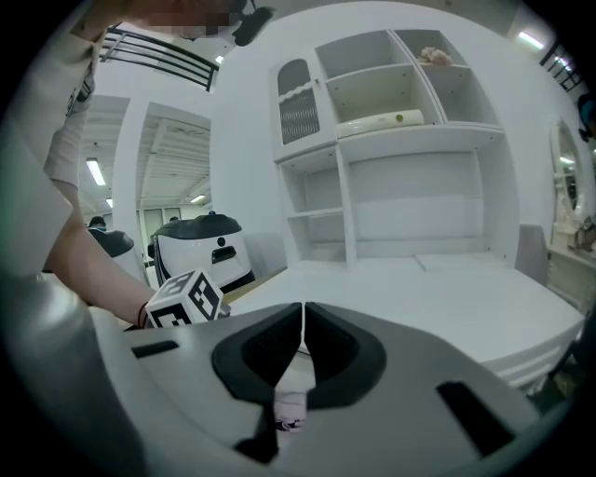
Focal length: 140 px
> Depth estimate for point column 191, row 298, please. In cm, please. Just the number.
12.6
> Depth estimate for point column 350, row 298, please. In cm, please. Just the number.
37.3
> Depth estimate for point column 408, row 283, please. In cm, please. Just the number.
37.8
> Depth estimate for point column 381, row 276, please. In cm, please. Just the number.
46.6
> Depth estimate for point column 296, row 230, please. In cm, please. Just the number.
68.7
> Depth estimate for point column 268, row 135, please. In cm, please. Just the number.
88.5
